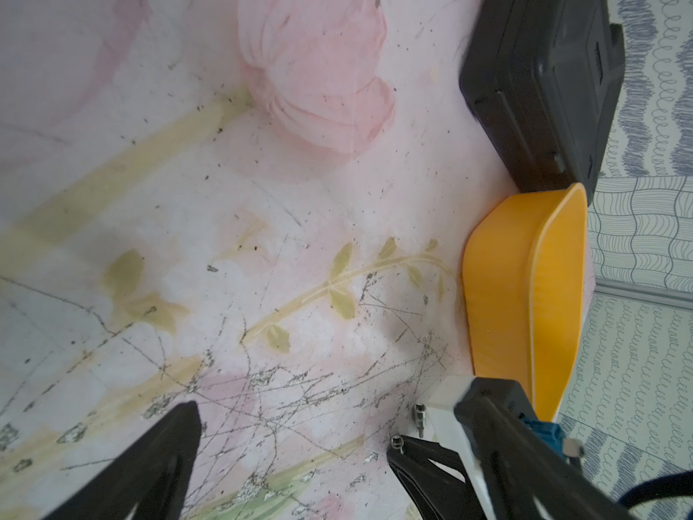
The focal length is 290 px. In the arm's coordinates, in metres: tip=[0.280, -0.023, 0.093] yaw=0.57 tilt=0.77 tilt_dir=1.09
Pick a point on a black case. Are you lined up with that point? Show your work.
Black case: pixel (542, 73)
Spot straight below the gripper: (243, 344)
Gap right in the image ≈ 0.192 m
Gap up in the image ≈ 0.155 m
Image right, in the arm's axes = (cos(yaw), sin(yaw)) = (cos(0.57), sin(0.57)) = (0.842, 0.540)
Image up, in the arm's axes = (-sin(yaw), cos(yaw)) = (-0.540, 0.842)
Move = gap right × image right + gap up × image up = 0.192 × (0.842, 0.540) + 0.155 × (-0.540, 0.842) = (0.078, 0.234) m
New position = tip + move = (0.280, -0.023) + (0.078, 0.234) = (0.358, 0.211) m
Length of the move = √(0.078² + 0.234²) = 0.247 m
Lined up (within 0.02 m)? 0.247 ≥ 0.02, so no
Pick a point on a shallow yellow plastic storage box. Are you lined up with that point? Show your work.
Shallow yellow plastic storage box: pixel (525, 248)
Spot straight below the gripper: (243, 344)
Gap right in the image ≈ 0.209 m
Gap up in the image ≈ 0.038 m
Image right, in the arm's axes = (cos(yaw), sin(yaw)) = (cos(0.57), sin(0.57)) = (0.842, 0.540)
Image up, in the arm's axes = (-sin(yaw), cos(yaw)) = (-0.540, 0.842)
Move = gap right × image right + gap up × image up = 0.209 × (0.842, 0.540) + 0.038 × (-0.540, 0.842) = (0.155, 0.145) m
New position = tip + move = (0.280, -0.023) + (0.155, 0.145) = (0.435, 0.122) m
Length of the move = √(0.155² + 0.145²) = 0.212 m
Lined up (within 0.02 m)? 0.212 ≥ 0.02, so no
